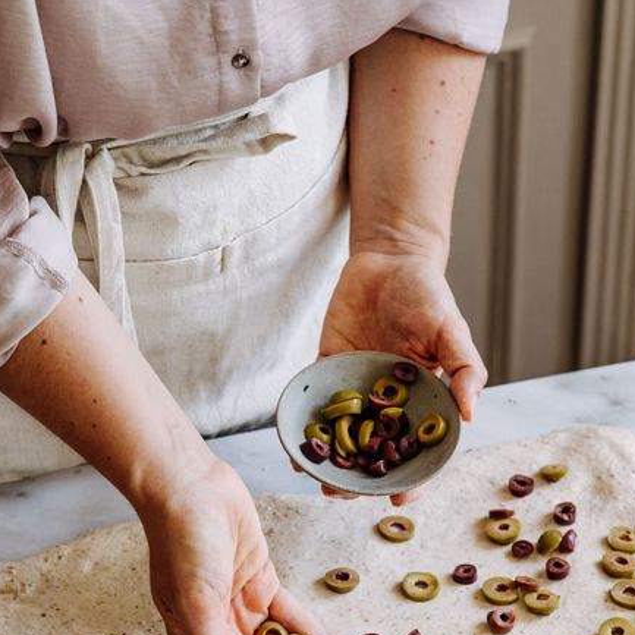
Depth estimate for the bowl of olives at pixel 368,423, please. That's 1.42 metres.
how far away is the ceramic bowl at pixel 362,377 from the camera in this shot 1.45 metres or so.
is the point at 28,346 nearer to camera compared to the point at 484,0 Yes.
